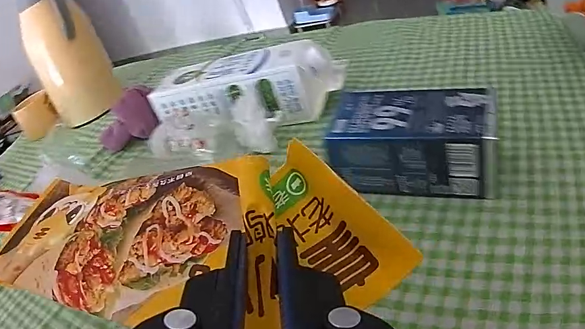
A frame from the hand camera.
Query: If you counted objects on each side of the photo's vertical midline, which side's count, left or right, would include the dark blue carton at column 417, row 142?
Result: right
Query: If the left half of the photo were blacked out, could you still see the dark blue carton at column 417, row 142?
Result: yes
